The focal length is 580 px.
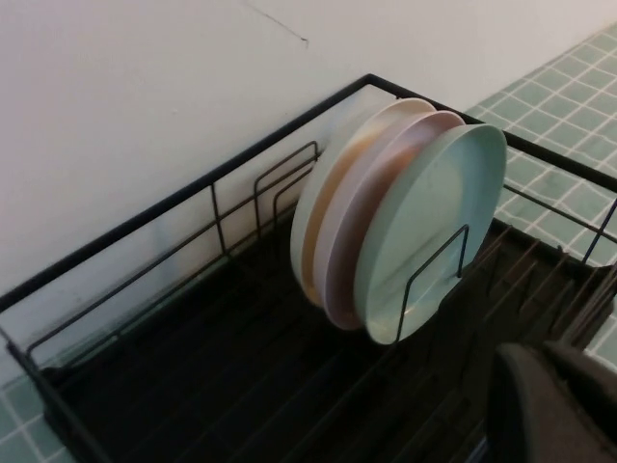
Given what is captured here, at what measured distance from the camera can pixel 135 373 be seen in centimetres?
51.8

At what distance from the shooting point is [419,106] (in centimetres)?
46.2

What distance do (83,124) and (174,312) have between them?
0.209 m

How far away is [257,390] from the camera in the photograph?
49.8cm

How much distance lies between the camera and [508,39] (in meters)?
0.779

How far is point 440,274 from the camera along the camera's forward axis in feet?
1.673

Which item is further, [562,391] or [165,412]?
[165,412]

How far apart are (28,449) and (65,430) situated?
0.047 metres

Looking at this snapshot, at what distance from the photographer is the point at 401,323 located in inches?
18.54

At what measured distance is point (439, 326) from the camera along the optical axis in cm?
53.5

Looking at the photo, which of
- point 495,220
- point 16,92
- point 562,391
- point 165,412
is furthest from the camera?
point 495,220

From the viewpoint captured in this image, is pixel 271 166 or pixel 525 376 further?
pixel 271 166

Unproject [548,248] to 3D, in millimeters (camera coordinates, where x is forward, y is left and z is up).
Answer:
(596, -239, -11)

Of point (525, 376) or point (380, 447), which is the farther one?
point (380, 447)

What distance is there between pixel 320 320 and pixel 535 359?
0.450 meters

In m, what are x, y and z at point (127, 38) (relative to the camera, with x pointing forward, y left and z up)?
(0.417, 0.129, 0.140)

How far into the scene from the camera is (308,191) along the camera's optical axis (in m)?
0.440

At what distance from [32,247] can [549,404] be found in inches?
17.33

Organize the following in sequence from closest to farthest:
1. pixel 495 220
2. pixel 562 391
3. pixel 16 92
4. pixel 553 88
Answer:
pixel 562 391 → pixel 16 92 → pixel 495 220 → pixel 553 88

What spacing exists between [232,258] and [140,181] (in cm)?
15.2

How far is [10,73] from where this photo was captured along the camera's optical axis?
37.5cm

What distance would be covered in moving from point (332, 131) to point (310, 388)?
0.274 metres

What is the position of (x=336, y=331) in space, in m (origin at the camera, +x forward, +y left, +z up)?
(0.540, -0.024, -0.087)
